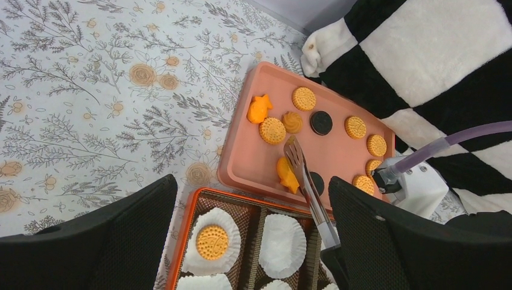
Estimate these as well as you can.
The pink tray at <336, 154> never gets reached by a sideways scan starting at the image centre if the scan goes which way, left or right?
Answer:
Left.
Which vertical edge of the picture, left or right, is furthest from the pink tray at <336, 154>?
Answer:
Left.
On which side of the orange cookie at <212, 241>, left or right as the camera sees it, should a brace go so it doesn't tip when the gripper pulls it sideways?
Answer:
Right.
